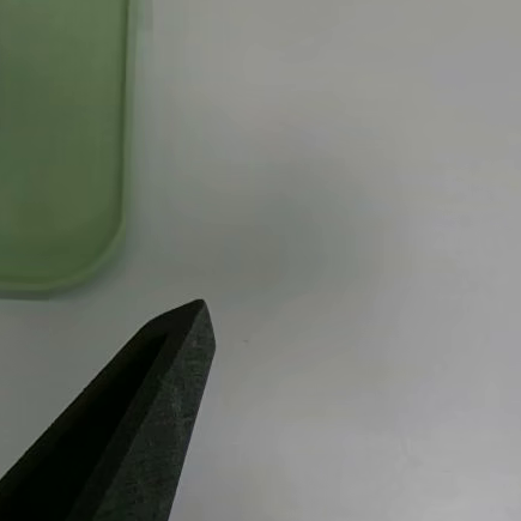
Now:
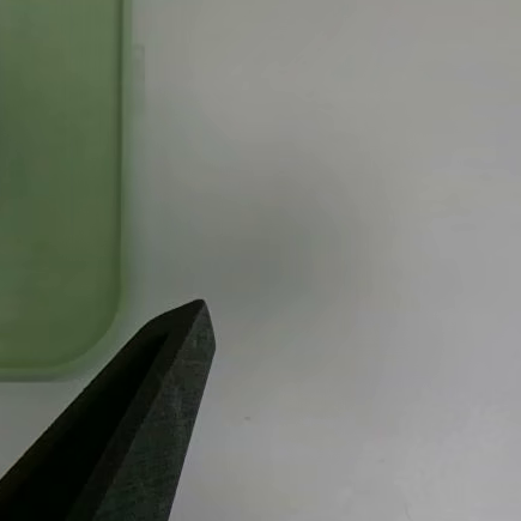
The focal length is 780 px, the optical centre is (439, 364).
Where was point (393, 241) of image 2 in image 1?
[398, 174]
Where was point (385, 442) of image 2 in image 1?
[383, 376]
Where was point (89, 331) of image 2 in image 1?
[88, 250]
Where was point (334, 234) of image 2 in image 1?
[339, 164]
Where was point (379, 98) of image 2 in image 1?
[389, 29]
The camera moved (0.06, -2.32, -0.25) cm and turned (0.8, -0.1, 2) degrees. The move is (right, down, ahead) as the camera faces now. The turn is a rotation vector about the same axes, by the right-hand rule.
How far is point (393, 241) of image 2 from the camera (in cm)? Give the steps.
In image 1: (398, 174)
Lens distortion: small
With the camera's turn undone = (398, 174) rotated by (-0.8, 0.1, -2) degrees = (393, 187)
Parallax in y = 187 - 241 = -54 px
Pixels from centre = 187 - 364 = -177 px
Depth = (focal length * move down - pixels from centre * move ahead) / parallax = (780 * (-2.32) - (-177) * (-0.25)) / (-54) = (-1809.6 - 44.25) / (-54) = -1853.85 / (-54) = 34.3 cm
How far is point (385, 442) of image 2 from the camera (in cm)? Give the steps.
In image 1: (383, 376)
Lens distortion: small
With the camera's turn undone = (383, 376) rotated by (-0.8, 0.1, -2) degrees = (385, 389)
Parallax in y = 389 - 442 = -53 px
Pixels from centre = 389 - 364 = 25 px
Depth = (focal length * move down - pixels from centre * move ahead) / parallax = (780 * (-2.32) - 25 * (-0.25)) / (-53) = (-1809.6 - (-6.25)) / (-53) = -1803.35 / (-53) = 34.0 cm
